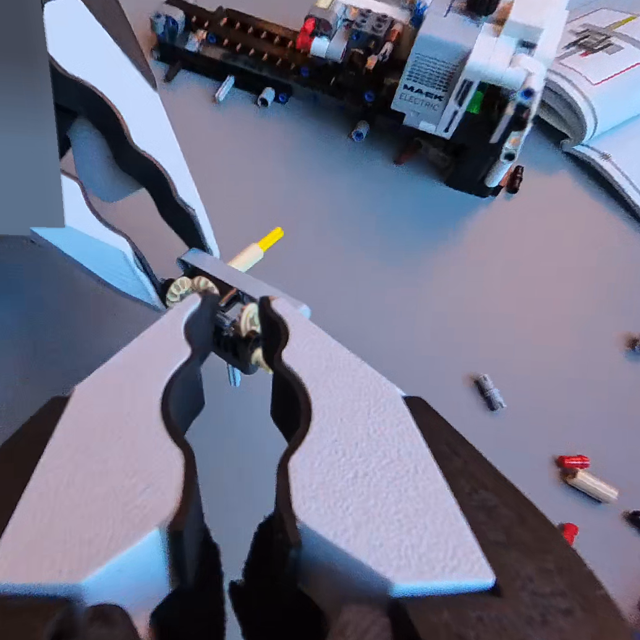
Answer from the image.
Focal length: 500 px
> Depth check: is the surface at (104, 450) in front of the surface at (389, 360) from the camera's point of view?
yes
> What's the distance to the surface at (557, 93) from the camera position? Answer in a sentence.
In this image, the depth of the surface at (557, 93) is roughly 29.4 centimeters.
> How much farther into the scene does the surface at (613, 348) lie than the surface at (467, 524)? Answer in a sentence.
Seen from the camera, the surface at (613, 348) lies further off than the surface at (467, 524) by about 17.8 centimeters.
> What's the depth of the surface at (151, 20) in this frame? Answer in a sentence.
The scene depth at the surface at (151, 20) is 27.5 centimeters.
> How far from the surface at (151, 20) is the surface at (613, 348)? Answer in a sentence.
The actual distance between the surface at (613, 348) and the surface at (151, 20) is close to 28.9 centimeters.
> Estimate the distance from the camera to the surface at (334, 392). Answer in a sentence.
Looking through the camera, the surface at (334, 392) is about 9.7 centimeters away.
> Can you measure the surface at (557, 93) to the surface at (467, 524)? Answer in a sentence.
The distance of the surface at (557, 93) from the surface at (467, 524) is about 28.3 centimeters.
